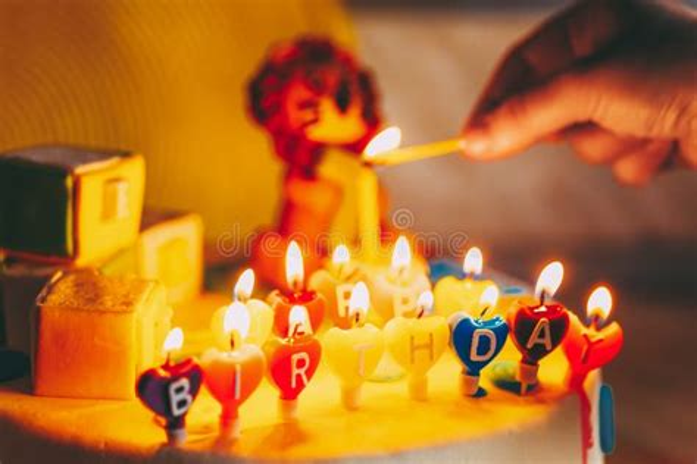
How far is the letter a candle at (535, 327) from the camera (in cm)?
64.2
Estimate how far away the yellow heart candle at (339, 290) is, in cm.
69.6
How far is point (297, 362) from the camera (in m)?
0.627
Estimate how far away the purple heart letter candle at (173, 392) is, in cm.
59.5
